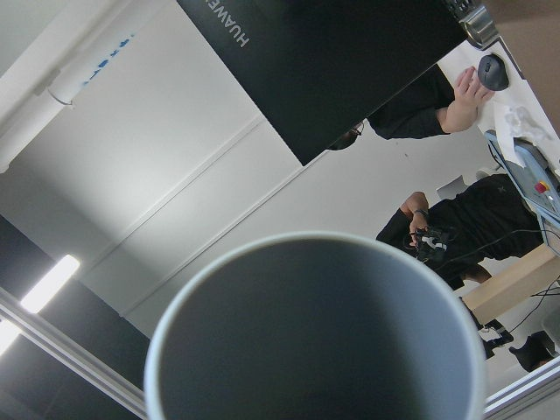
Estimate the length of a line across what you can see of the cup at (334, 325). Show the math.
True size ≈ 8.4 cm
Edge pixels: (157, 325), (473, 325)
Apparent size = 473 − 157 = 316 px
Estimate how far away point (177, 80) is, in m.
2.473
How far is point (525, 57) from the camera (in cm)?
57.1
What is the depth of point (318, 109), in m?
0.653
